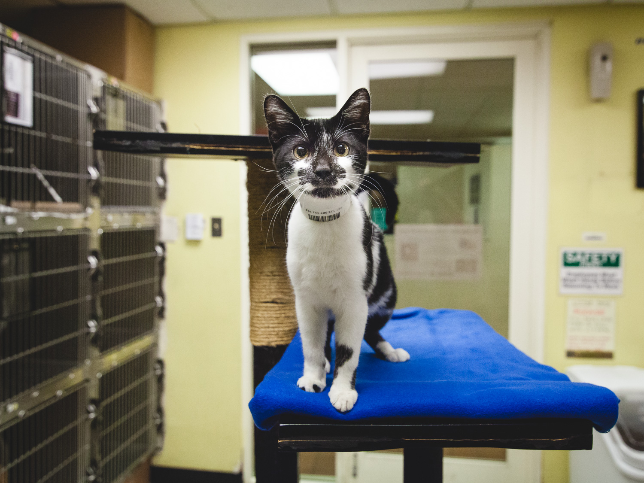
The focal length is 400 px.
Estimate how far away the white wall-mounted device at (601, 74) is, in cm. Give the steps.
Edges: (601, 43), (601, 99)
Real size ≈ 24.0 cm
Size in the image = 99 - 43 = 56 px
Depth = focal length × real size / size in the image = 400 × 24.0 / 56 = 171.4 cm
